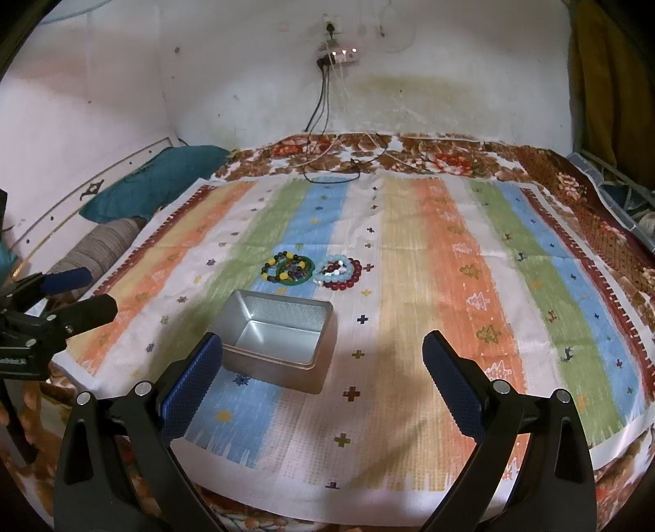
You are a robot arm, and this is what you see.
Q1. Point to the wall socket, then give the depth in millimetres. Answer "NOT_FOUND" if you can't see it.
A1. 337,55, 714 millimeters

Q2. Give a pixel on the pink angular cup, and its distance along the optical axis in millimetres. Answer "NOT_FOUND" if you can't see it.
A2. NOT_FOUND

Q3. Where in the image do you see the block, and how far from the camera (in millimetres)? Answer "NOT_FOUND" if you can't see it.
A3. NOT_FOUND

